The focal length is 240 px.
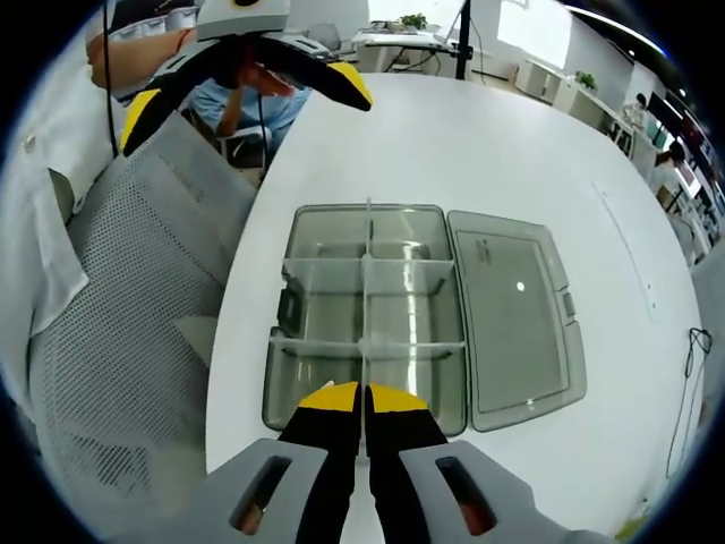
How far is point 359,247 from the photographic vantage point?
0.21m

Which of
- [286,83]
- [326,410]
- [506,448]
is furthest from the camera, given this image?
[286,83]

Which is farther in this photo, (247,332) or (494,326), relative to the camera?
(247,332)

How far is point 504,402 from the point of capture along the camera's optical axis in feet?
0.40

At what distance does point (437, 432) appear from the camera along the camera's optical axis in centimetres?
6.6

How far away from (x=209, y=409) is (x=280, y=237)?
0.581 feet

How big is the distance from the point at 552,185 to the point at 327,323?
0.36 meters

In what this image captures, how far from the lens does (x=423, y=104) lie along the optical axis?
0.37m

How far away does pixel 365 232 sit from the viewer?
7.96 inches

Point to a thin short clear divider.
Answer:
(365,367)

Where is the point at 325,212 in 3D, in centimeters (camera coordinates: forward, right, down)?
(18.1, -2.9, -5.1)

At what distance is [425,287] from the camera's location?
0.18m

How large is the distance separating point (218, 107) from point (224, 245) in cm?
81.5

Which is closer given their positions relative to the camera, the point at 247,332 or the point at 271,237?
the point at 247,332

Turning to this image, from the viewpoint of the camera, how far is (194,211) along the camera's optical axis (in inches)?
7.83

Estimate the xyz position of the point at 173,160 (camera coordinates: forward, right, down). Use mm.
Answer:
(165, -192, -119)

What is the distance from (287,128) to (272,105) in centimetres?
16.2

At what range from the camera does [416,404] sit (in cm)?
8.5
